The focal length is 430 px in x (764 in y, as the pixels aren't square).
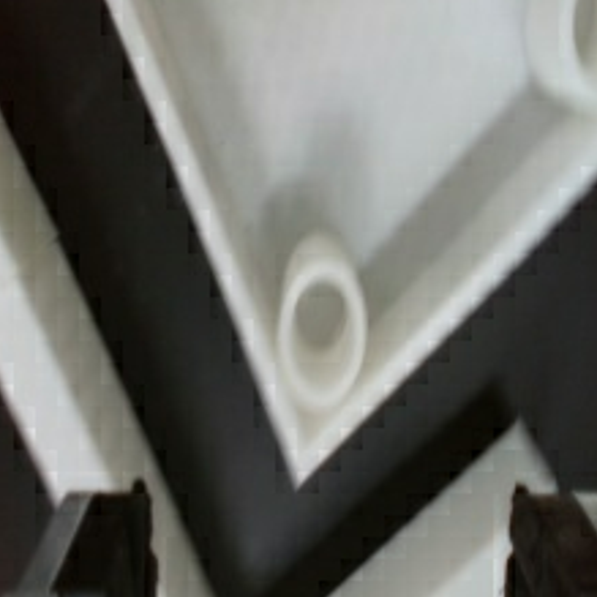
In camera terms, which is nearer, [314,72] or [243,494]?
[314,72]

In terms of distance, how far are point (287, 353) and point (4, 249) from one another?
0.363ft

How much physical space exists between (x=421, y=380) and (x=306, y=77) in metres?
0.093

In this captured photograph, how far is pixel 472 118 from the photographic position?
179 mm

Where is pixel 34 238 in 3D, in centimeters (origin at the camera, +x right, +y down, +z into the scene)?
(-10.5, -1.3, 17.3)

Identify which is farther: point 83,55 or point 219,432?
point 219,432

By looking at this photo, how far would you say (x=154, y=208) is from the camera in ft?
0.599

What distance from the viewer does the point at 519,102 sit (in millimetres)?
179

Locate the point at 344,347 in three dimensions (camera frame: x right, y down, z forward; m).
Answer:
(0.019, 0.012, 0.180)

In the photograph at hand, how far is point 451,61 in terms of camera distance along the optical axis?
175mm

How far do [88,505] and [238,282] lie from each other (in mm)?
88

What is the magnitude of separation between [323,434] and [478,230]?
0.080 metres

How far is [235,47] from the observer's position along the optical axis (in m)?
0.172

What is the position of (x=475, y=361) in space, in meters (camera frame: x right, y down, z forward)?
(0.082, 0.016, 0.199)

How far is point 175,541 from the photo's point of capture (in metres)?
0.194

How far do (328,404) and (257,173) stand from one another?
62 mm

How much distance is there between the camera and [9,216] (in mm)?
168

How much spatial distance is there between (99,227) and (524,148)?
7.11 inches

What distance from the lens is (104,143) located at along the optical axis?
6.99 inches

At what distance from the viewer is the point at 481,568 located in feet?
0.608
